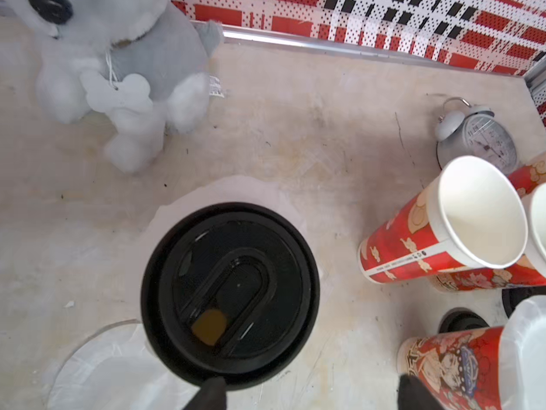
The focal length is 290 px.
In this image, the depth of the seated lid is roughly 142 mm.
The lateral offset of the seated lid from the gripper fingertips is 39 mm to the left.
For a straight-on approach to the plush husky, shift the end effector 160 mm to the left and 94 mm up.
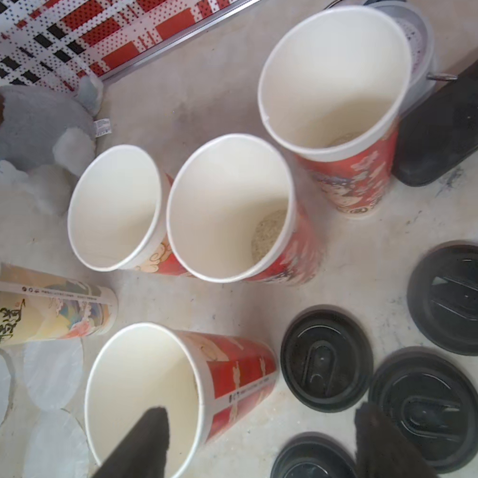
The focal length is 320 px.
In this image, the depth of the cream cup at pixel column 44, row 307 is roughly 333 mm.
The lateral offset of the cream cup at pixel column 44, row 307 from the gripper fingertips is 224 mm to the left.
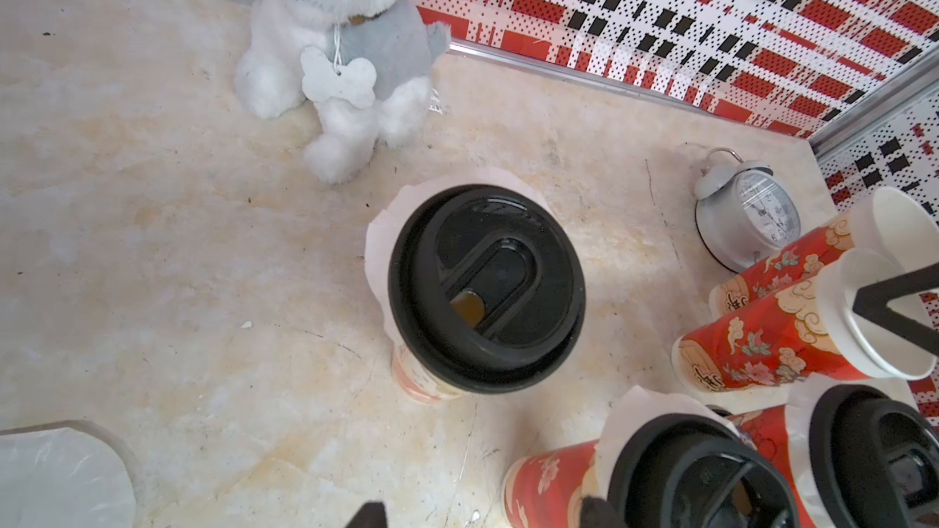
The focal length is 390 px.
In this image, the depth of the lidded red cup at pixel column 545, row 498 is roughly 227 mm.
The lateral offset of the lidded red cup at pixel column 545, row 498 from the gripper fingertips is 38 mm to the right.
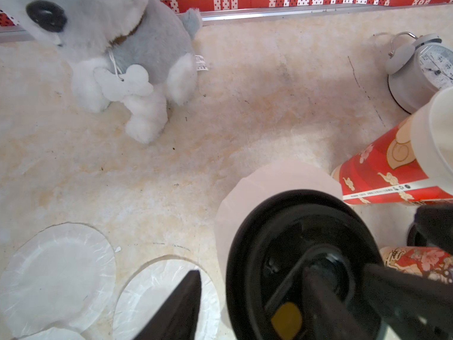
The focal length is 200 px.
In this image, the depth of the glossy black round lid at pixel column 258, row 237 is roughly 98 mm.
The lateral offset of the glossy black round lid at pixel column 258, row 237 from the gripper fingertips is 4 mm to the right.
